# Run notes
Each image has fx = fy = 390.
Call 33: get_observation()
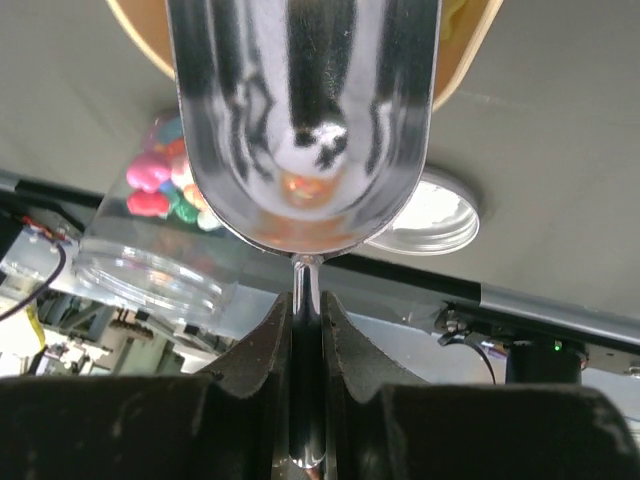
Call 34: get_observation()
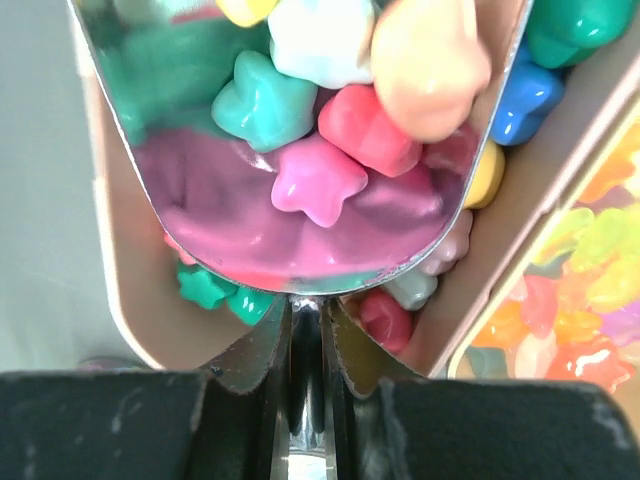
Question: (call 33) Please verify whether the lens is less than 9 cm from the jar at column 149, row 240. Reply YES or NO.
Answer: NO

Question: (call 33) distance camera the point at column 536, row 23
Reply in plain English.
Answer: I'd say 13 cm.

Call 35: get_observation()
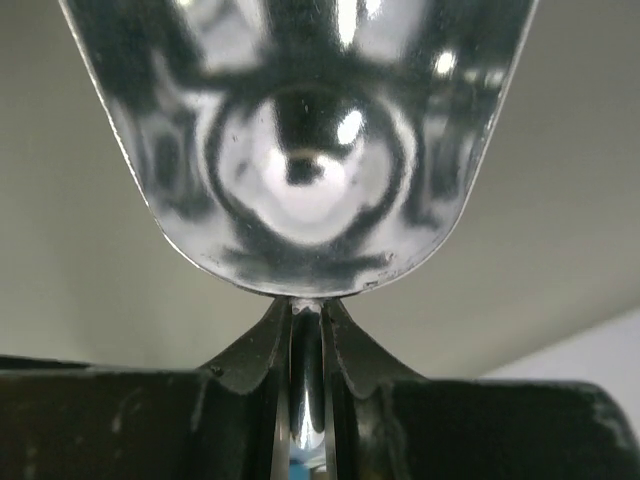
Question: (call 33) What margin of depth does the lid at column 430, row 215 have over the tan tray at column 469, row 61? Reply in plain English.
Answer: About 14 cm further away.

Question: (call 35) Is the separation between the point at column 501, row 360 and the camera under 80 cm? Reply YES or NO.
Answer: YES

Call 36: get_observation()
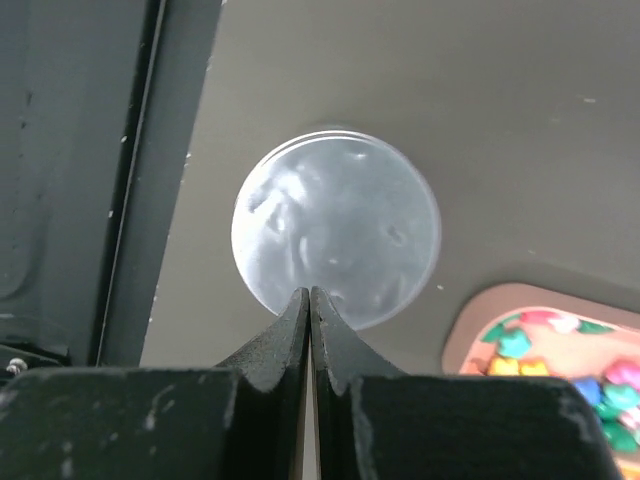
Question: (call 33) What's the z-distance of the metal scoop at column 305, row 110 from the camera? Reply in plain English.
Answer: Estimated at 9 cm.

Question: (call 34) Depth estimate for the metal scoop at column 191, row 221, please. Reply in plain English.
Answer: About 10 cm.

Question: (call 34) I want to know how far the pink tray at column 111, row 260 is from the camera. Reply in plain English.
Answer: Roughly 12 cm from the viewpoint.

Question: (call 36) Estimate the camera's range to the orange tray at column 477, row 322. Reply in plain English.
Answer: It's about 25 cm away.

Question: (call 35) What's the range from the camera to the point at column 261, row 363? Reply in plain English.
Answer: Approximately 8 cm.

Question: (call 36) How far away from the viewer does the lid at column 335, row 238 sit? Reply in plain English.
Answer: 16 cm, roughly.

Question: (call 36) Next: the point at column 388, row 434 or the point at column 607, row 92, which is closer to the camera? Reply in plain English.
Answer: The closer one is the point at column 388, row 434.

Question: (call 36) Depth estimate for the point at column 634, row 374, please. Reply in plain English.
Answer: It's about 29 cm away.

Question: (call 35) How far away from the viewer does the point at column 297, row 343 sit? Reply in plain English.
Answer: Looks like 11 cm.

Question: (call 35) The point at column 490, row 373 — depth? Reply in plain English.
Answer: That's 37 cm.

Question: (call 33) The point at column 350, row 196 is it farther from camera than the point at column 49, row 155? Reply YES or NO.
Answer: NO

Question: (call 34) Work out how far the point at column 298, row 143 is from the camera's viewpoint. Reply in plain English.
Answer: The depth is 10 cm.

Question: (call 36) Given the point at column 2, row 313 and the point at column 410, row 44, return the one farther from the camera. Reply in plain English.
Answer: It would be the point at column 2, row 313.

